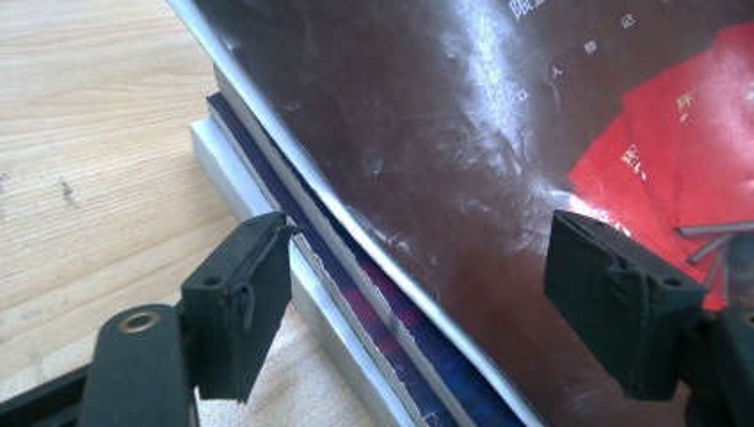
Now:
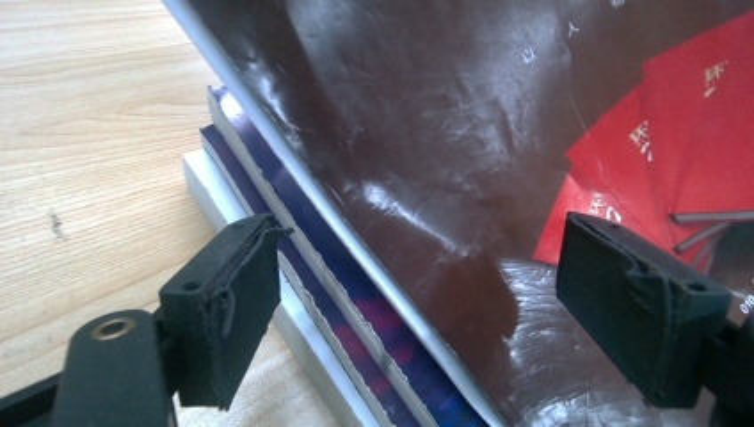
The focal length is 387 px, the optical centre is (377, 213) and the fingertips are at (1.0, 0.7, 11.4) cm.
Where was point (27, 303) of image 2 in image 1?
[42, 267]
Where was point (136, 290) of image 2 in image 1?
[147, 256]
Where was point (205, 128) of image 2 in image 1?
[211, 97]
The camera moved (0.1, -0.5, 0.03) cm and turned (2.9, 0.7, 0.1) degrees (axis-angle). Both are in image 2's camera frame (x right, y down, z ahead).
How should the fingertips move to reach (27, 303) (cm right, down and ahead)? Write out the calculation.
In image 1: (42, 267)
Lens distortion: small
Without the rotation = (42, 267) rotated by (-2.9, -0.7, -0.1) degrees = (31, 288)
Parallax in y = 288 - 303 = -15 px
Pixels from centre = 288 - 213 = 75 px
Depth = (focal length * move down - pixels from centre * move ahead) / parallax = (387 * (-0.5) - 75 * 0.03) / (-15) = (-193.5 - 2.25) / (-15) = -195.75 / (-15) = 13.1 cm
Right of the camera ~ -12.0 cm
Down from the camera ~ 3.1 cm
Offset = (right, down, depth) - fingertips = (-12.0, 3.1, 13.1) - (1.0, 0.7, 11.4) = (-13.0, 2.4, 1.7) cm
Between the fingers? no
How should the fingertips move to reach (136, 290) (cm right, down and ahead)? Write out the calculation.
In image 1: (147, 256)
Lens distortion: small
Without the rotation = (147, 256) rotated by (-2.9, -0.7, -0.1) degrees = (139, 277)
Parallax in y = 277 - 290 = -13 px
Pixels from centre = 277 - 213 = 64 px
Depth = (focal length * move down - pixels from centre * move ahead) / parallax = (387 * (-0.5) - 64 * 0.03) / (-13) = (-193.5 - 1.92) / (-13) = -195.42 / (-13) = 15.0 cm
Right of the camera = (x - centre x) * depth / focal length = (136 - 377) * 15.0 / 387 = -9.3 cm
Down from the camera = (y - centre y) * depth / focal length = (290 - 213) * 15.0 / 387 = 3.0 cm
Offset = (right, down, depth) - fingertips = (-9.3, 3.0, 15.0) - (1.0, 0.7, 11.4) = (-10.3, 2.3, 3.6) cm
Between the fingers? no
